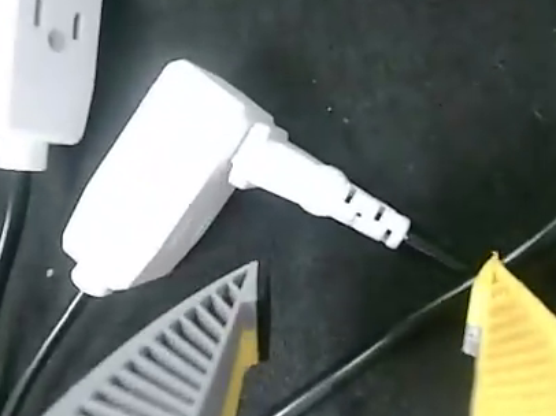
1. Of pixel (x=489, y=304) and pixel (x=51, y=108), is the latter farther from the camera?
Yes.
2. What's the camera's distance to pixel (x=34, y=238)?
~167 mm.
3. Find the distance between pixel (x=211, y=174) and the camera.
~126 mm.
